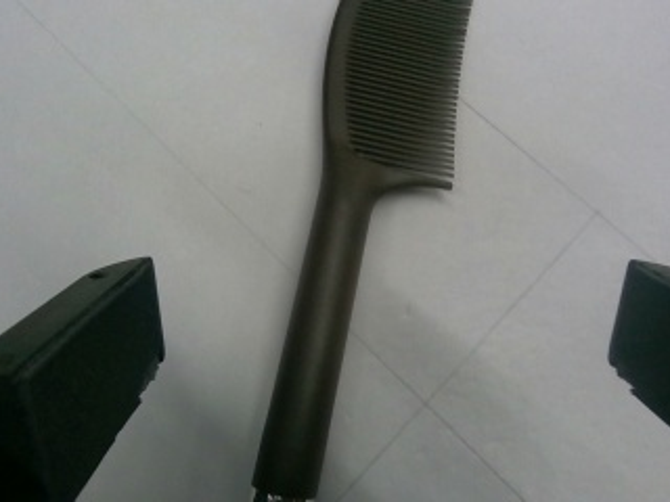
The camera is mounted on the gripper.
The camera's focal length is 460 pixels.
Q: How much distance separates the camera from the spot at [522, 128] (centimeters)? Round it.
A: 17 cm.
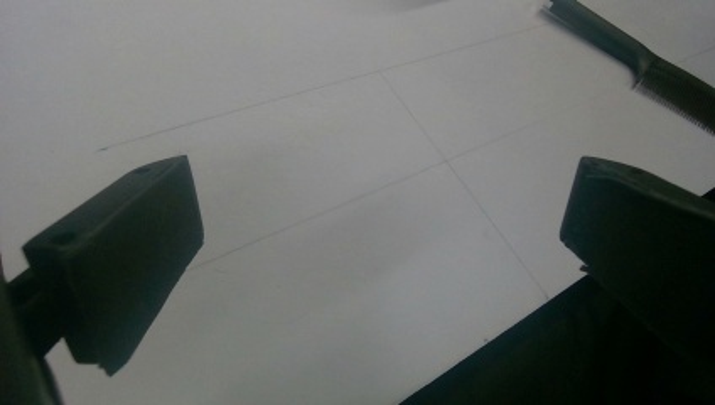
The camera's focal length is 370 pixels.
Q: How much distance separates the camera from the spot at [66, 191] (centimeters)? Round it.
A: 20 cm.
